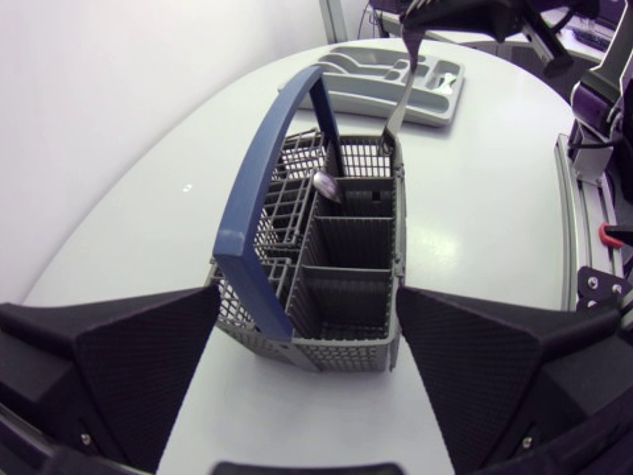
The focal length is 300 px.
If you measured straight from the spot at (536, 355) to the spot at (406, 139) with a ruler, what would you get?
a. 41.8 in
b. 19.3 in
b. 19.3 in

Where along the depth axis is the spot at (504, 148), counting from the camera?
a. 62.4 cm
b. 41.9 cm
b. 41.9 cm

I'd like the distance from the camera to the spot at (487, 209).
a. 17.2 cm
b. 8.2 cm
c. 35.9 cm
c. 35.9 cm

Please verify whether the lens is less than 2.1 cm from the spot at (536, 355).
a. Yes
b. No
b. No

